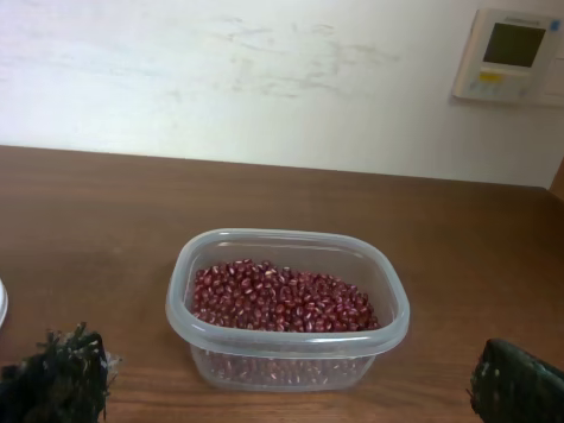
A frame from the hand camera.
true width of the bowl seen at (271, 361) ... 15.3 centimeters
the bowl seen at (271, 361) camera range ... 24.3 centimeters
